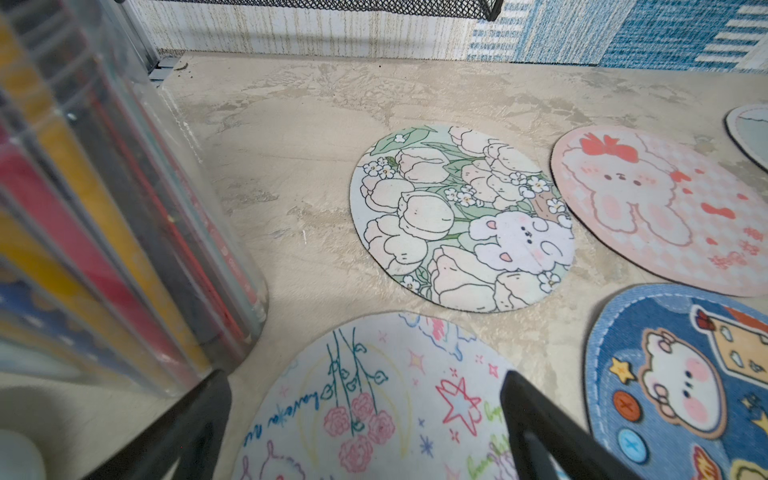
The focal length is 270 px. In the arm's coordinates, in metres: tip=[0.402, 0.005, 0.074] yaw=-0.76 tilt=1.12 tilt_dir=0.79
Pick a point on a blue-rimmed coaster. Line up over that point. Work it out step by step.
Blue-rimmed coaster: pixel (676, 362)
Spot straight below the gripper: (367, 404)
Offset right in the image ≈ 0.180 m
Offset up in the image ≈ 0.021 m
Image right, in the arm's axes = (cos(yaw), sin(yaw)) = (cos(-0.76), sin(-0.76)) = (0.725, -0.689)
Image up, in the arm's axes = (-sin(yaw), cos(yaw)) = (0.689, 0.725)
Move = offset right * image right + offset up * image up = 0.180 * (0.725, -0.689) + 0.021 * (0.689, 0.725) = (0.145, -0.109) m
Goal = tip + move = (0.402, 0.005) + (0.145, -0.109) = (0.547, -0.104) m
Length of the move = sqrt(0.145^2 + (-0.109)^2) = 0.181 m
Already lined up (within 0.02 m)? 0.181 >= 0.02, so no
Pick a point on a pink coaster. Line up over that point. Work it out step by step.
Pink coaster: pixel (660, 202)
Spot straight below the gripper: (367, 404)
Offset right in the image ≈ 0.243 m
Offset up in the image ≈ 0.137 m
Image right, in the arm's axes = (cos(yaw), sin(yaw)) = (cos(-0.76), sin(-0.76)) = (0.725, -0.689)
Image up, in the arm's axes = (-sin(yaw), cos(yaw)) = (0.689, 0.725)
Move = offset right * image right + offset up * image up = 0.243 * (0.725, -0.689) + 0.137 * (0.689, 0.725) = (0.271, -0.068) m
Goal = tip + move = (0.402, 0.005) + (0.271, -0.068) = (0.673, -0.063) m
Length of the move = sqrt(0.271^2 + (-0.068)^2) = 0.279 m
Already lined up (within 0.02 m)? 0.279 >= 0.02, so no
